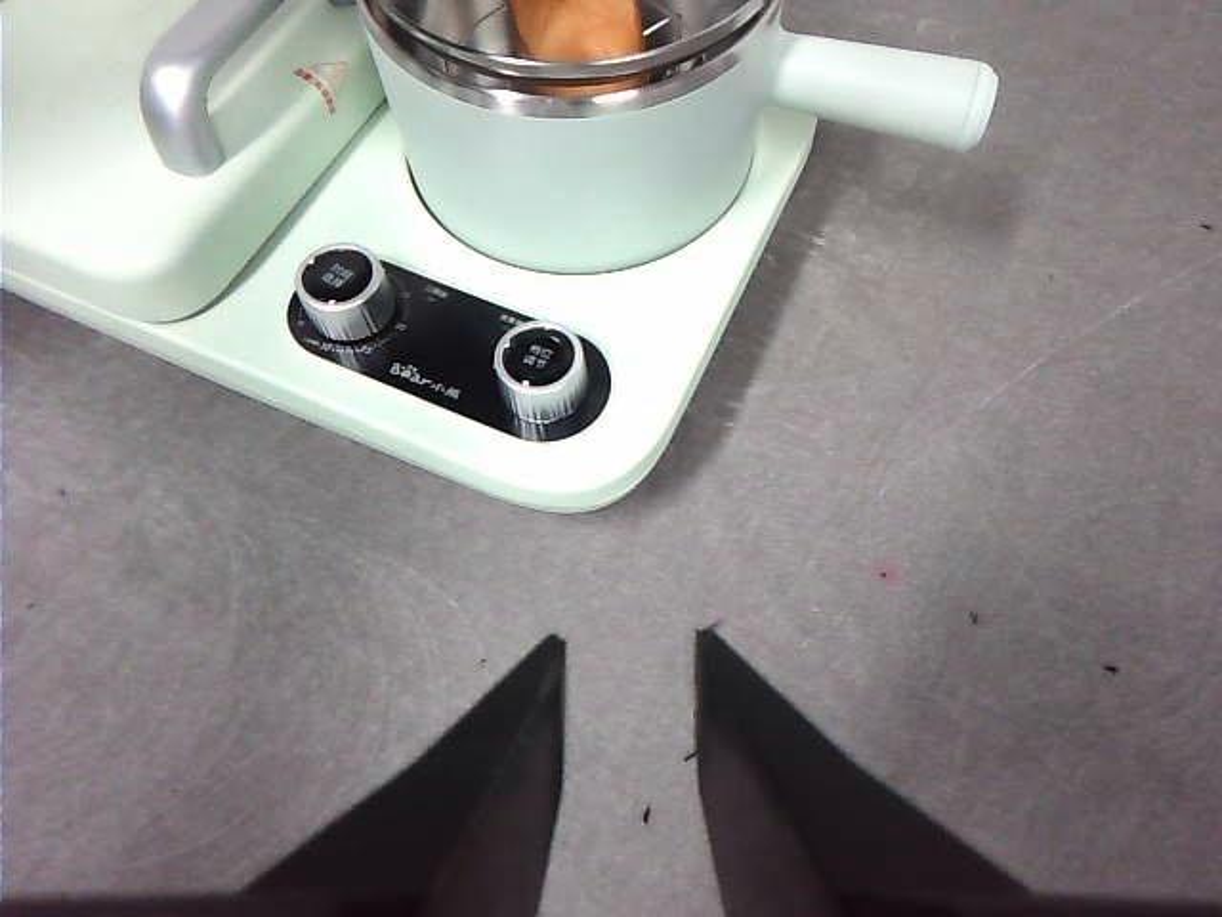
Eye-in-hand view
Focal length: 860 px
The estimated depth of the knob at [346, 291] from the camera is 32.4 cm.
The knob at [346, 291] measures 3.2 cm across.
A straight line from the wrinkled orange-brown oval potato at [558, 29] to the knob at [346, 291] would be 12.3 cm long.
